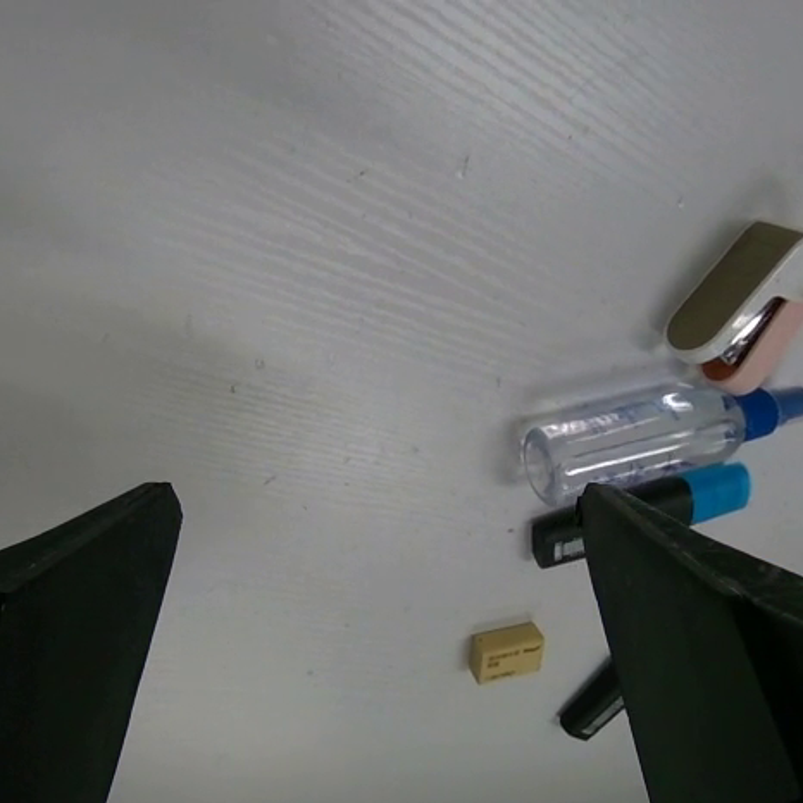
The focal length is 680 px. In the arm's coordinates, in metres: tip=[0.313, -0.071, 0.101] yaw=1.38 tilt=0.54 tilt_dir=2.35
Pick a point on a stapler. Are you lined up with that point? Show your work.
Stapler: at (748, 298)
Spot straight below the gripper: (301, 360)
Error right in the image ≈ 0.161 m
Error up in the image ≈ 0.013 m
Image right, in the arm's axes = (cos(yaw), sin(yaw)) = (cos(1.38), sin(1.38)) = (0.190, 0.982)
Image up, in the arm's axes = (-sin(yaw), cos(yaw)) = (-0.982, 0.190)
Move = error right * image right + error up * image up = 0.161 * (0.190, 0.982) + 0.013 * (-0.982, 0.190) = (0.018, 0.161) m
Target = tip + move = (0.313, -0.071) + (0.018, 0.161) = (0.331, 0.090) m
Length of the move = sqrt(0.018^2 + 0.161^2) = 0.162 m
Lined up (within 0.02 m)? 0.162 >= 0.02, so no
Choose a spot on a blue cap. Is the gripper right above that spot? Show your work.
Blue cap: at (721, 491)
Spot straight below the gripper: (301, 360)
Error right in the image ≈ 0.184 m
Error up in the image ≈ -0.084 m
Image right, in the arm's axes = (cos(yaw), sin(yaw)) = (cos(1.38), sin(1.38)) = (0.190, 0.982)
Image up, in the arm's axes = (-sin(yaw), cos(yaw)) = (-0.982, 0.190)
Move = error right * image right + error up * image up = 0.184 * (0.190, 0.982) + (-0.084) * (-0.982, 0.190) = (0.117, 0.165) m
Target = tip + move = (0.313, -0.071) + (0.117, 0.165) = (0.430, 0.094) m
Length of the move = sqrt(0.117^2 + 0.165^2) = 0.202 m
Lined up (within 0.02 m)? 0.202 >= 0.02, so no
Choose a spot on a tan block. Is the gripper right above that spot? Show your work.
Tan block: at (507, 652)
Spot straight below the gripper: (301, 360)
Error right in the image ≈ 0.084 m
Error up in the image ≈ -0.153 m
Image right, in the arm's axes = (cos(yaw), sin(yaw)) = (cos(1.38), sin(1.38)) = (0.190, 0.982)
Image up, in the arm's axes = (-sin(yaw), cos(yaw)) = (-0.982, 0.190)
Move = error right * image right + error up * image up = 0.084 * (0.190, 0.982) + (-0.153) * (-0.982, 0.190) = (0.166, 0.053) m
Target = tip + move = (0.313, -0.071) + (0.166, 0.053) = (0.479, -0.018) m
Length of the move = sqrt(0.166^2 + 0.053^2) = 0.174 m
Lined up (within 0.02 m)? 0.174 >= 0.02, so no
